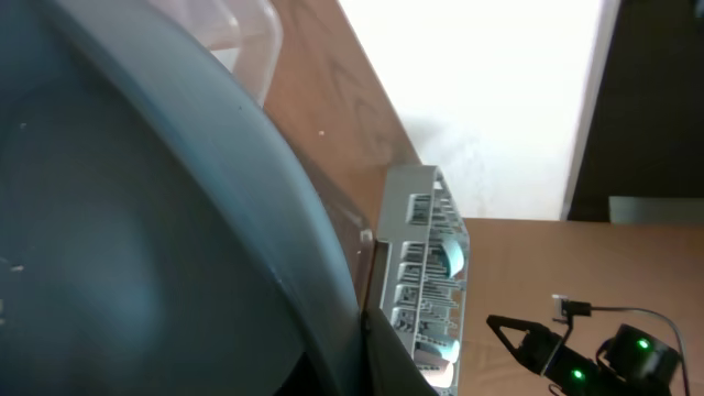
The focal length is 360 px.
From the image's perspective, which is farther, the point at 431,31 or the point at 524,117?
the point at 524,117

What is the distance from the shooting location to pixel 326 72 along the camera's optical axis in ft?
1.69

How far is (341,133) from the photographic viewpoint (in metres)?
0.56

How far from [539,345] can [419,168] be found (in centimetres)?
36.3

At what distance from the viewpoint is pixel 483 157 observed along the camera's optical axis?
0.90 metres

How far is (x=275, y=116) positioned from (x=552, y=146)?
67.0cm

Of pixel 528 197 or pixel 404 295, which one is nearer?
pixel 404 295

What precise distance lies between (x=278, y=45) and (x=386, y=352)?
0.25 m

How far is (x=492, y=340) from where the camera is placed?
42.87 inches

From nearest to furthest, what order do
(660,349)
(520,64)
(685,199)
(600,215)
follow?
1. (660,349)
2. (520,64)
3. (685,199)
4. (600,215)

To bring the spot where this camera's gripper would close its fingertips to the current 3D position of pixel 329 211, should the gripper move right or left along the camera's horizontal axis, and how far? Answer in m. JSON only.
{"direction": "left", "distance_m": 0.036}

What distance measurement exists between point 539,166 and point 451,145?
234mm

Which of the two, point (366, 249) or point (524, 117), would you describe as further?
point (524, 117)

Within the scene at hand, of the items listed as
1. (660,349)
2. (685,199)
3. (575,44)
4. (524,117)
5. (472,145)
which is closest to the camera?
(660,349)

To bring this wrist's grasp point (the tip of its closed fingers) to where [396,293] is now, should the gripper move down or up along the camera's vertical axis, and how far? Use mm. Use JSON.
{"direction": "down", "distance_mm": 132}

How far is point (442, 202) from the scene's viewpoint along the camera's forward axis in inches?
33.34

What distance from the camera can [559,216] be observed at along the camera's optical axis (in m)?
1.14

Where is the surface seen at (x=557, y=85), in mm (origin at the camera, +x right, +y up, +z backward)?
(362, 202, -633)

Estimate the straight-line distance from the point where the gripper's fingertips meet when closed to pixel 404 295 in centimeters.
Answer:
54.9

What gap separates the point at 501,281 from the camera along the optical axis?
114.6 cm

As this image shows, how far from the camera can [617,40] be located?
0.54 m

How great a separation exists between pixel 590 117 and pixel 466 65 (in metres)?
0.29

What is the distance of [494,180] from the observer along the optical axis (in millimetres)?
1000

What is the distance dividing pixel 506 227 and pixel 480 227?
0.09 metres

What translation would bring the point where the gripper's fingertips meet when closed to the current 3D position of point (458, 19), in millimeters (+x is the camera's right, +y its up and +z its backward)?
(158, 305, -443)

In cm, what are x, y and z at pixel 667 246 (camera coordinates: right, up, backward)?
(91.9, -14.3, -103.8)

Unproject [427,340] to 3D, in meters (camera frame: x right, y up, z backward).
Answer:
(0.180, -0.350, -0.877)
